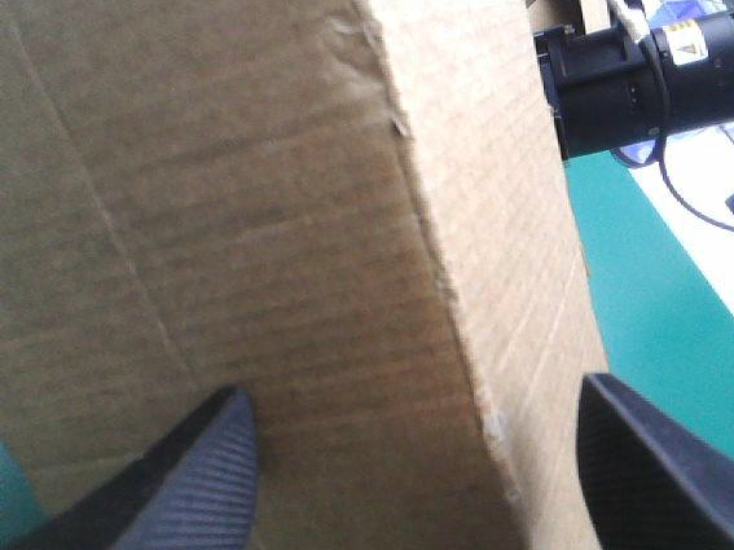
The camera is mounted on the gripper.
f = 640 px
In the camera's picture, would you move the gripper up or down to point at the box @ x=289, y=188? up
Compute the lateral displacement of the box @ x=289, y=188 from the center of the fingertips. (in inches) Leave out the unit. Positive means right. -0.8
